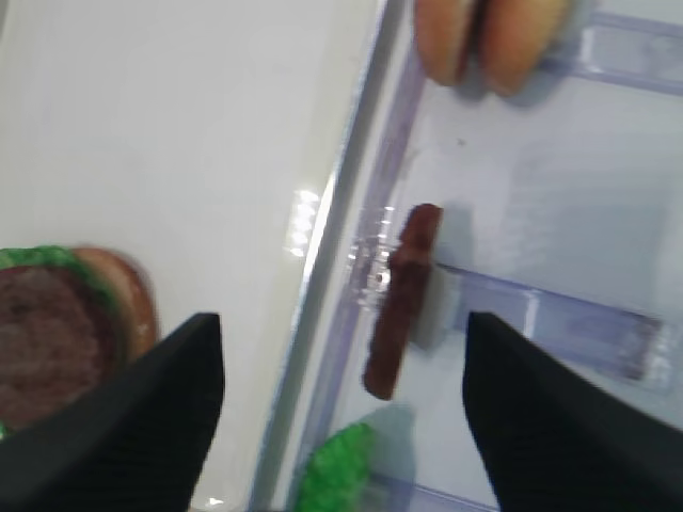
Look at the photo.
> how far till the fingertips are even with the outer patty
[a] 25 centimetres
[b] 15 centimetres
[b]
> How far do I shift left or right to line up with the outer patty?
[a] left: 16 centimetres
[b] right: 16 centimetres
[a]
